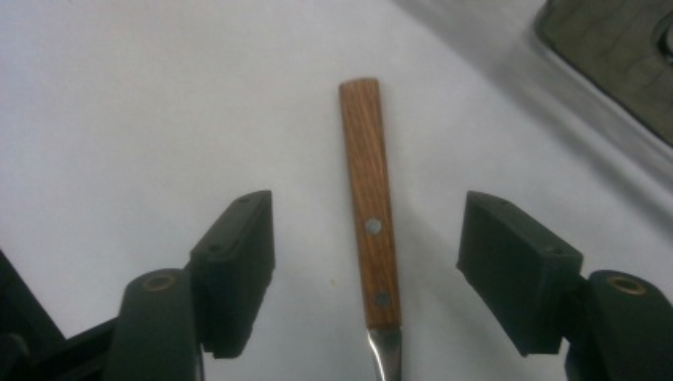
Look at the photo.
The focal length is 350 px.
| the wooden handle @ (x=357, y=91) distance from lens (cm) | 14.3 |
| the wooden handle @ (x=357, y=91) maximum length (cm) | 9.8 |
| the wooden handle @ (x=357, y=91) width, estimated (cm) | 1.3 |
